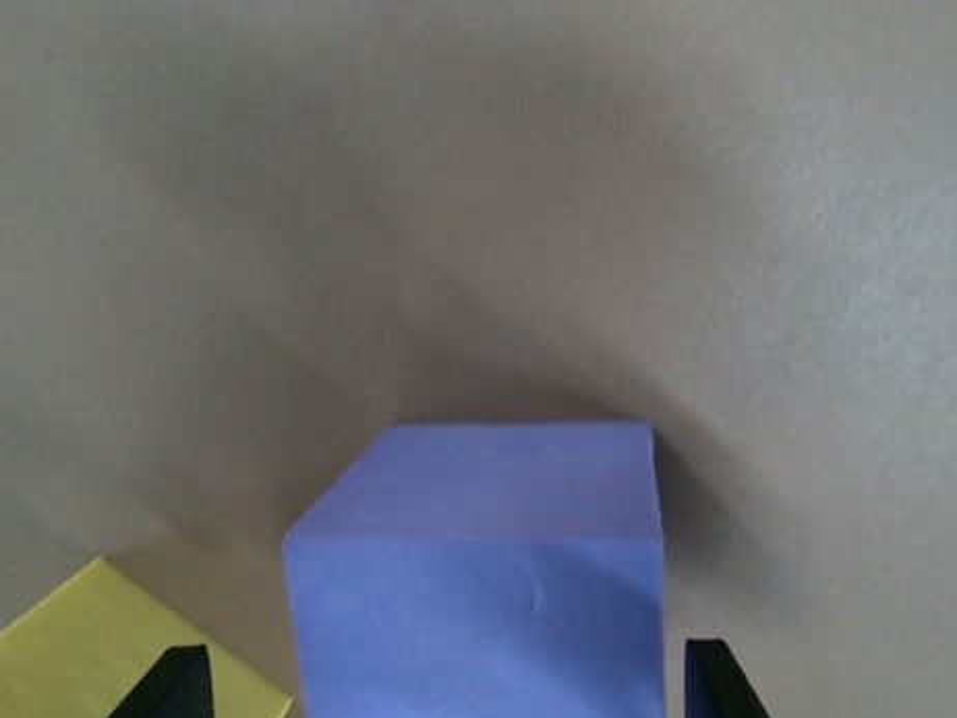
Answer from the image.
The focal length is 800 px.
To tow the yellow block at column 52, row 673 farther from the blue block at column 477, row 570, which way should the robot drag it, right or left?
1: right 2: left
2
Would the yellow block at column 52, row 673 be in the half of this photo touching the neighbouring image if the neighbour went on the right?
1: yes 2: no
2
